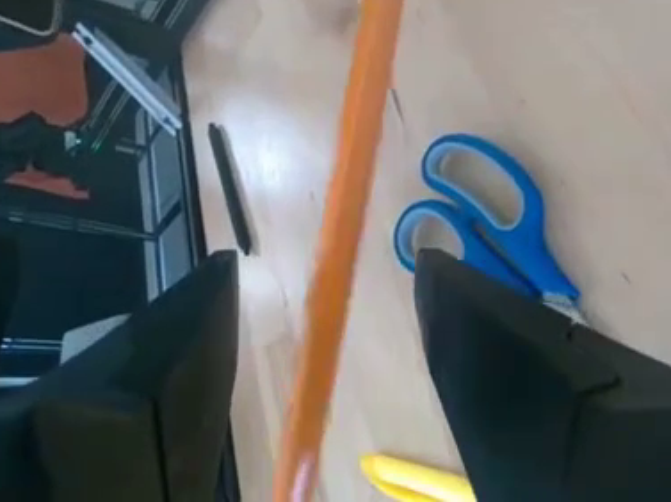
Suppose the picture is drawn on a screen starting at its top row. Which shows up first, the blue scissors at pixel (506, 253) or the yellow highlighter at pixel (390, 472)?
the blue scissors
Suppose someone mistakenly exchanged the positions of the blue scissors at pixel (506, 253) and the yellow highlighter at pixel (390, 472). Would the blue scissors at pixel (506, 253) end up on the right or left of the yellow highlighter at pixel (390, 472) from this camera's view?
left
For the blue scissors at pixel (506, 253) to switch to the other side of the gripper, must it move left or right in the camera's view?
left
